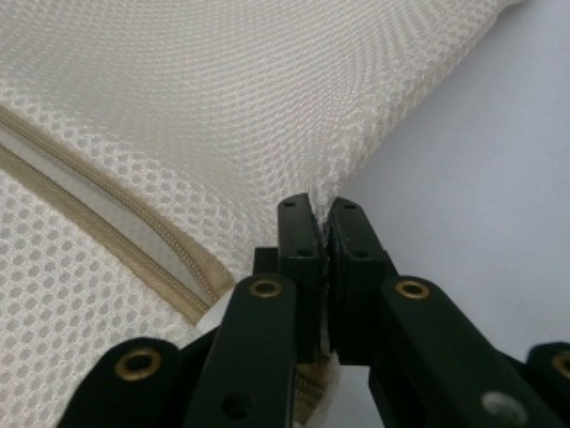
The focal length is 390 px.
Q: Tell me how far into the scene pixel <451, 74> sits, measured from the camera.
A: Its depth is about 18.7cm.
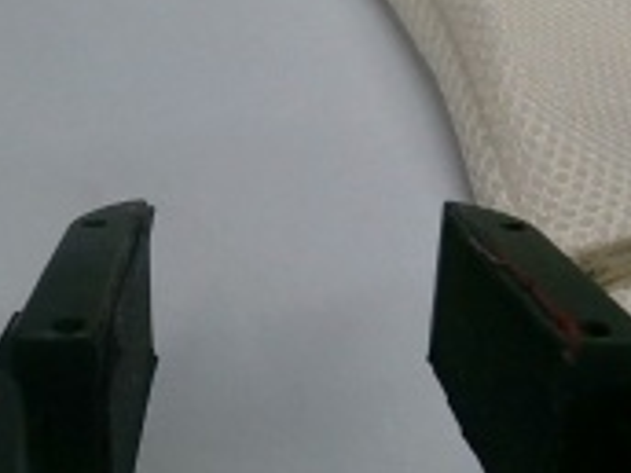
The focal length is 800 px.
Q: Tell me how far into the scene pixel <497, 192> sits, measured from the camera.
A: Its depth is about 19.3cm.
